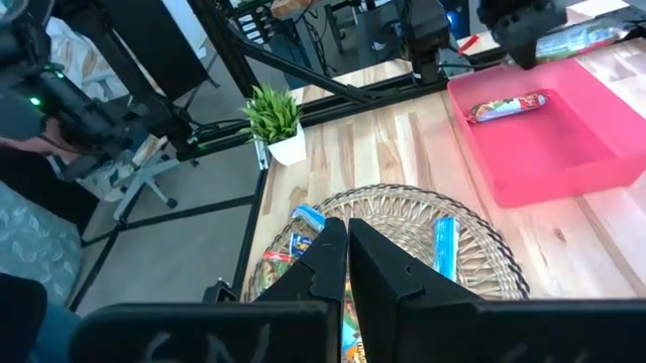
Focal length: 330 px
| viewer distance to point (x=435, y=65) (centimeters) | 64.7 |
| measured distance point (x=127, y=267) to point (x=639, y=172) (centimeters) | 216.4 |
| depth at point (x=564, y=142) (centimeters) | 48.4 |
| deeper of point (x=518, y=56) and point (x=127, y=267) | point (x=127, y=267) |
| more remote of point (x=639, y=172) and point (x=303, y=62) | point (x=303, y=62) |
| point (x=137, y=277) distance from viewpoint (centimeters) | 178.3 |
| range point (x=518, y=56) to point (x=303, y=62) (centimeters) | 148.8 |
